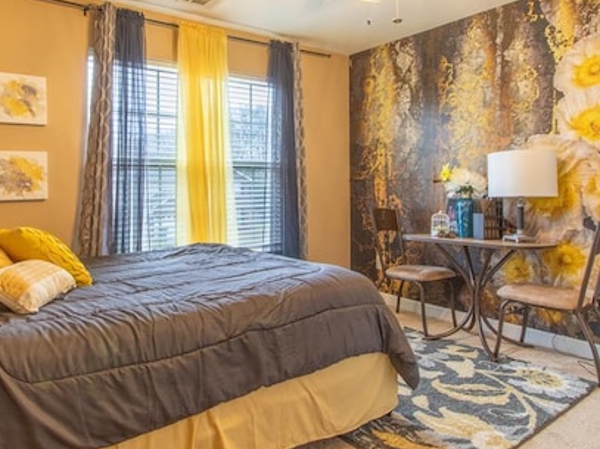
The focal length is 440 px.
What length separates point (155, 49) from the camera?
3244 mm

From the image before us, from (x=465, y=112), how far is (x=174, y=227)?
2.58 metres

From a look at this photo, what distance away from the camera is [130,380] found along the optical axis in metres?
1.39

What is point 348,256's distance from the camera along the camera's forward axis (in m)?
4.83

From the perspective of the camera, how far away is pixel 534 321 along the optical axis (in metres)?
3.58

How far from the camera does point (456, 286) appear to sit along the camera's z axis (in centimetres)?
397

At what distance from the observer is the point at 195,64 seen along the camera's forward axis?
339cm

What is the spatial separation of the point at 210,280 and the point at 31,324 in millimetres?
823

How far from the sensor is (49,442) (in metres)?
1.23

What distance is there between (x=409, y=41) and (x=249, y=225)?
7.44 feet

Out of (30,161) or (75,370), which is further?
(30,161)

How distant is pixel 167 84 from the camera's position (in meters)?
3.33

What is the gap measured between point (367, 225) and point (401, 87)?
139 cm

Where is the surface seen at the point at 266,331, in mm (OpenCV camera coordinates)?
(-144, 417, 1761)

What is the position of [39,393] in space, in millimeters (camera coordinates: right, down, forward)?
(-754, 489, 1213)

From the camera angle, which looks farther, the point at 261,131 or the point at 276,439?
the point at 261,131

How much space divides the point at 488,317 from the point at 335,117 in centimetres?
228

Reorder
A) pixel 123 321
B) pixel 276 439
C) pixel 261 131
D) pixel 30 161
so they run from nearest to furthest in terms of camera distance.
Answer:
pixel 123 321 < pixel 276 439 < pixel 30 161 < pixel 261 131

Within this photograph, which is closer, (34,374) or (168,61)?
(34,374)

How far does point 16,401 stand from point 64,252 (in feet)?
3.25

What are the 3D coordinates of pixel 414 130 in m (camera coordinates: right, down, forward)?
(1.03, -0.88, 4.18)

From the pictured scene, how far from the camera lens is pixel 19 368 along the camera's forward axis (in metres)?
1.20

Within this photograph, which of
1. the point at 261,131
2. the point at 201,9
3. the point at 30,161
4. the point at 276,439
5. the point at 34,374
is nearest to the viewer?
the point at 34,374
